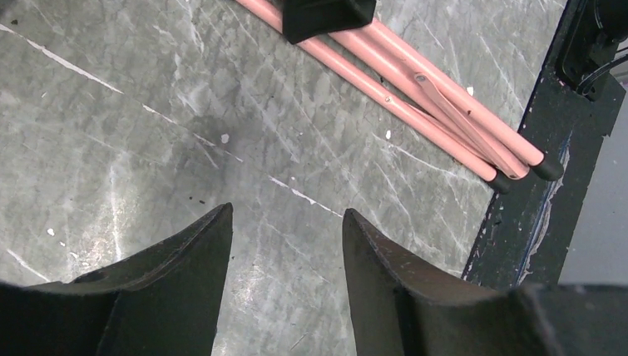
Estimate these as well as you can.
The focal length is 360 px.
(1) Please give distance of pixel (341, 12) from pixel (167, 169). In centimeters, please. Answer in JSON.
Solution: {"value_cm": 16}
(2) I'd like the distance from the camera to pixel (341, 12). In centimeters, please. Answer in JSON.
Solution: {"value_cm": 23}
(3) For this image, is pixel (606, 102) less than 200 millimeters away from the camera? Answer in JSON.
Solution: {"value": false}
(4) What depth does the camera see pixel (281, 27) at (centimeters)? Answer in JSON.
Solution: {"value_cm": 27}
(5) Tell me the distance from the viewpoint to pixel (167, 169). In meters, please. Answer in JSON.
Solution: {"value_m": 0.25}
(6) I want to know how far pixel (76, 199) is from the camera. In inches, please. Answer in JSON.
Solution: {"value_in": 9}
